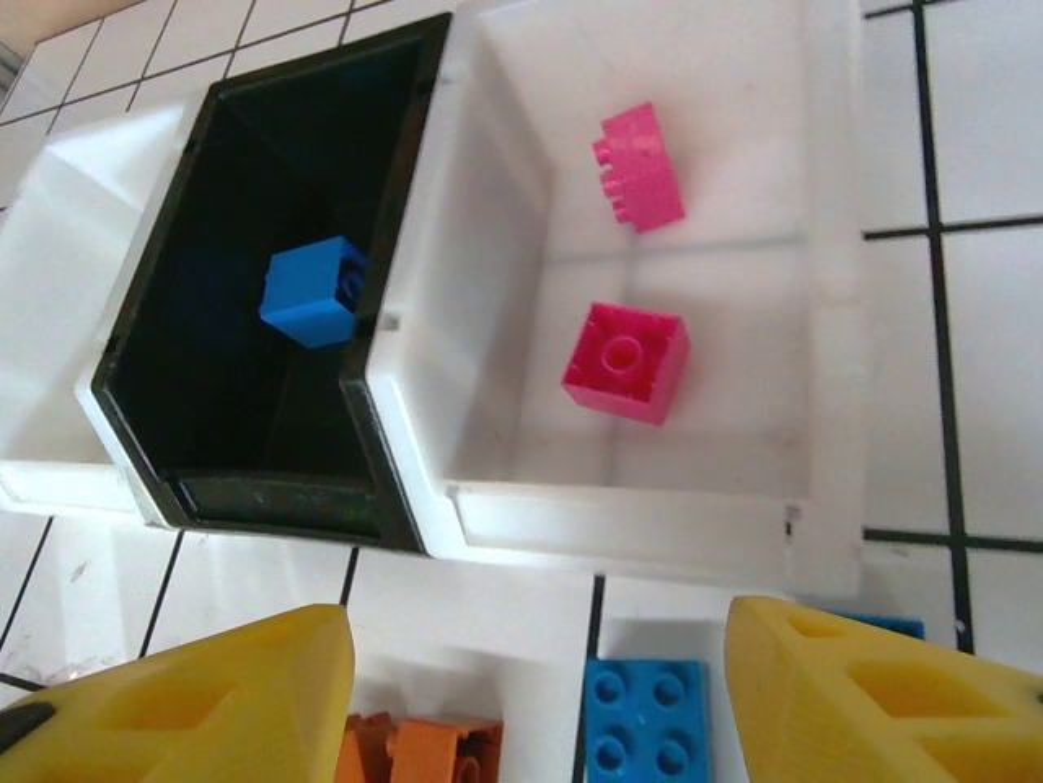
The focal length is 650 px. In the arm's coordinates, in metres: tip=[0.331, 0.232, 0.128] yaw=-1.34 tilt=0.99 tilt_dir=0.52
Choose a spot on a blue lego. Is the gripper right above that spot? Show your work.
Blue lego: pixel (646, 708)
Spot straight below the gripper: (677, 672)
Error right in the picture ≈ -0.009 m
Error up in the picture ≈ -0.009 m
Picture right, in the arm's axes = (cos(yaw), sin(yaw)) = (cos(-1.34), sin(-1.34)) = (0.229, -0.973)
Picture up, in the arm's axes = (-sin(yaw), cos(yaw)) = (0.973, 0.229)
Move = error right * picture right + error up * picture up = -0.009 * (0.229, -0.973) + (-0.009) * (0.973, 0.229) = (-0.011, 0.007) m
New position = tip + move = (0.331, 0.232) + (-0.011, 0.007) = (0.320, 0.239) m
Distance to move = sqrt((-0.011)^2 + 0.007^2) = 0.013 m
Lined up (within 0.02 m)? 0.013 < 0.02, so yes
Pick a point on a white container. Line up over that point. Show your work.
White container: pixel (545, 501)
Spot straight below the gripper: (677, 672)
Error right in the picture ≈ -0.025 m
Error up in the picture ≈ 0.043 m
Picture right, in the arm's axes = (cos(yaw), sin(yaw)) = (cos(-1.34), sin(-1.34)) = (0.229, -0.973)
Picture up, in the arm's axes = (-sin(yaw), cos(yaw)) = (0.973, 0.229)
Move = error right * picture right + error up * picture up = -0.025 * (0.229, -0.973) + 0.043 * (0.973, 0.229) = (0.036, 0.034) m
New position = tip + move = (0.331, 0.232) + (0.036, 0.034) = (0.367, 0.266) m
Distance to move = sqrt(0.036^2 + 0.034^2) = 0.050 m
Already lined up (within 0.02 m)? 0.050 >= 0.02, so no
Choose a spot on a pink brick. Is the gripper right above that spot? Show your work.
Pink brick: pixel (631, 351)
Spot straight below the gripper: (677, 672)
Error right in the picture ≈ -0.001 m
Error up in the picture ≈ 0.095 m
Picture right, in the arm's axes = (cos(yaw), sin(yaw)) = (cos(-1.34), sin(-1.34)) = (0.229, -0.973)
Picture up, in the arm's axes = (-sin(yaw), cos(yaw)) = (0.973, 0.229)
Move = error right * picture right + error up * picture up = -0.001 * (0.229, -0.973) + 0.095 * (0.973, 0.229) = (0.092, 0.023) m
New position = tip + move = (0.331, 0.232) + (0.092, 0.023) = (0.423, 0.255) m
Distance to move = sqrt(0.092^2 + 0.023^2) = 0.095 m
Lined up (within 0.02 m)? 0.095 >= 0.02, so no
